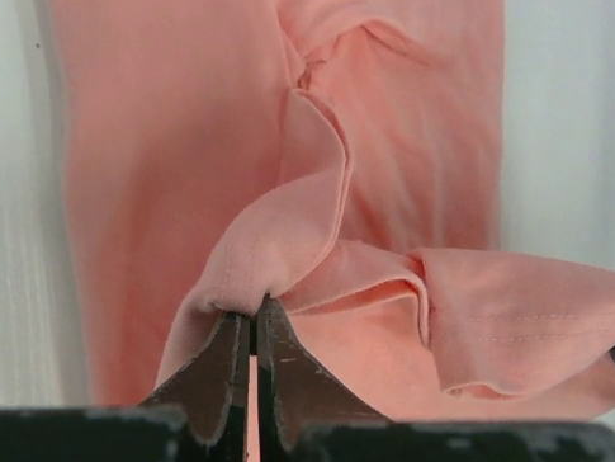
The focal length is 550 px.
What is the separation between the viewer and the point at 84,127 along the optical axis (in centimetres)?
19.7

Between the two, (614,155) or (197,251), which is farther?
(614,155)

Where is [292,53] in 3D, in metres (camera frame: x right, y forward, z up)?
(-0.007, 0.232, 0.074)

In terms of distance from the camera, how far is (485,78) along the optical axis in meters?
0.296

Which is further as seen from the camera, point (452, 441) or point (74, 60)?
point (74, 60)

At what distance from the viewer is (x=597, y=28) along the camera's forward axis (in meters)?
0.339

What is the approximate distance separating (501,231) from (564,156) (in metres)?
0.065

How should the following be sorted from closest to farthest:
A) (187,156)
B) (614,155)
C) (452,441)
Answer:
(452,441) → (187,156) → (614,155)

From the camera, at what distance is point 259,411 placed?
7.7 cm

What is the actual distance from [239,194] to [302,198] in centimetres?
7.0

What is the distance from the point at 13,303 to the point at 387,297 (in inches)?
5.20

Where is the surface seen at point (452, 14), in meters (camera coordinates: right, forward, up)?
(0.071, 0.280, 0.107)

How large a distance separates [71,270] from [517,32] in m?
0.258

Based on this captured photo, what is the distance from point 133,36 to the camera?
0.668 feet

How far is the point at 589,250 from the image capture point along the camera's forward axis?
0.355 m

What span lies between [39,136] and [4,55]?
29mm

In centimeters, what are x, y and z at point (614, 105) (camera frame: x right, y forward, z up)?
(18.8, 35.5, 7.7)

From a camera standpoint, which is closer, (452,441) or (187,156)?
(452,441)

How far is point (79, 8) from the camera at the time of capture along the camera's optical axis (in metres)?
0.193

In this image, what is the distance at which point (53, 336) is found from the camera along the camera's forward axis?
19.7 cm

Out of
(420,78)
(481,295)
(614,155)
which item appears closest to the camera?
(481,295)

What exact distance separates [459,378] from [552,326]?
3.7cm

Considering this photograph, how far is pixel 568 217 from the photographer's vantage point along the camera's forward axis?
34.2 centimetres
